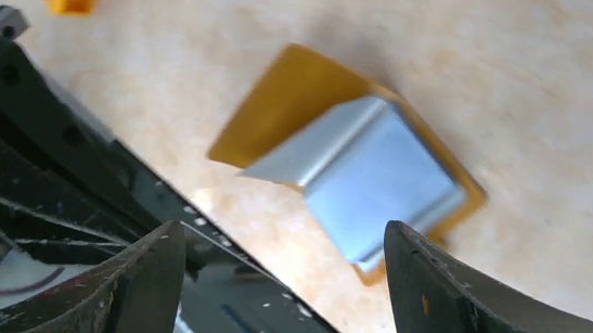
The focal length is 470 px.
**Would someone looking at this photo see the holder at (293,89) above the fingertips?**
Yes

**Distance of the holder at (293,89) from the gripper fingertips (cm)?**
About 13.7 centimetres

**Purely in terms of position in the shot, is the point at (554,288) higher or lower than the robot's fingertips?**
Lower

